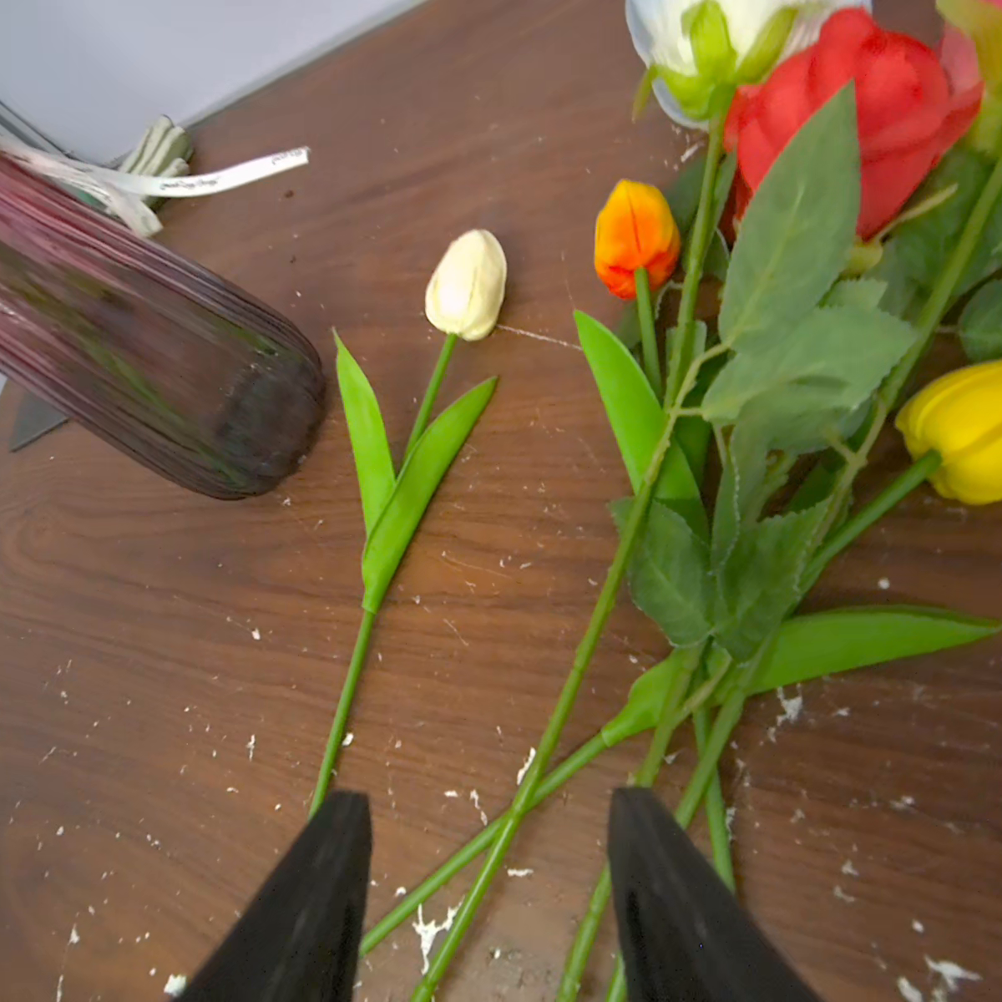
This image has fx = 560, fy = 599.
To make the orange tulip located at (x=636, y=235) bump the cream tulip located at (x=465, y=285) by a sideways shove, should the shove go rightward or leftward, as the camera sees it?
(a) rightward
(b) leftward
=> (b)
Which way, right or left, should the view swing so the shot moves off the cream tulip located at (x=465, y=285) and onto the orange tulip located at (x=636, y=235)?
(a) left
(b) right
=> (b)
